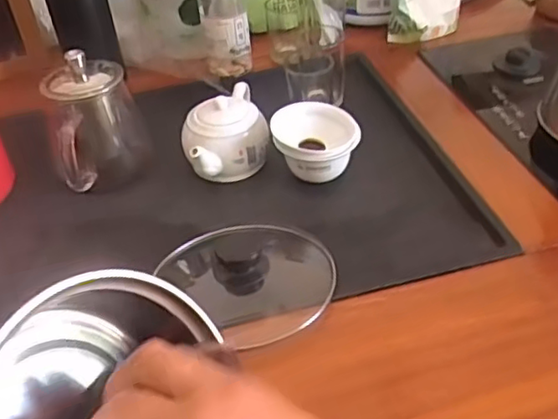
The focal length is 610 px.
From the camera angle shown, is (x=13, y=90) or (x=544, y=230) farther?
(x=13, y=90)

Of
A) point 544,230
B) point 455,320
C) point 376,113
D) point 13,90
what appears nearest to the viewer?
point 455,320

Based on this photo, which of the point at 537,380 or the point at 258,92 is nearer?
the point at 537,380

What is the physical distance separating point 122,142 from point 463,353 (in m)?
0.37

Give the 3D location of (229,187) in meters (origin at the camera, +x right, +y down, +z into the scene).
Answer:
(-0.047, -0.021, 0.589)

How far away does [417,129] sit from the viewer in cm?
60.9

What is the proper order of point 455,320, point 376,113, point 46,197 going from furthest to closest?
point 376,113
point 46,197
point 455,320

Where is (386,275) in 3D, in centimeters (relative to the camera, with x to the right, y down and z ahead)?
(8.5, 5.2, 48.4)

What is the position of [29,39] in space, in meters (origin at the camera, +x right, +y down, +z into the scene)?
(-0.304, -0.207, 0.749)

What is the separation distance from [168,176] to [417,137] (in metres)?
0.25

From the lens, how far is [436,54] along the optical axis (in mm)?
772

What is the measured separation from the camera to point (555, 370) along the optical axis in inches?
16.07

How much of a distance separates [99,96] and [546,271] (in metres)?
0.41

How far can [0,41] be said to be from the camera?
29.10 inches

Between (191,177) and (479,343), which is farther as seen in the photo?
(191,177)

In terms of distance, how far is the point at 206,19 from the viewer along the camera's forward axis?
690mm

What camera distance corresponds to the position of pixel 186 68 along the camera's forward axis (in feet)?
2.39

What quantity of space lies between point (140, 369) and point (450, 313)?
24.6 centimetres

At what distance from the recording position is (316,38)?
71.6cm

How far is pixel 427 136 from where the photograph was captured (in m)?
0.60

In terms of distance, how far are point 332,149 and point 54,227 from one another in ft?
0.86

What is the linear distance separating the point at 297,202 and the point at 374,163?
90 millimetres

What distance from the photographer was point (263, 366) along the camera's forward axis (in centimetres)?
44.1
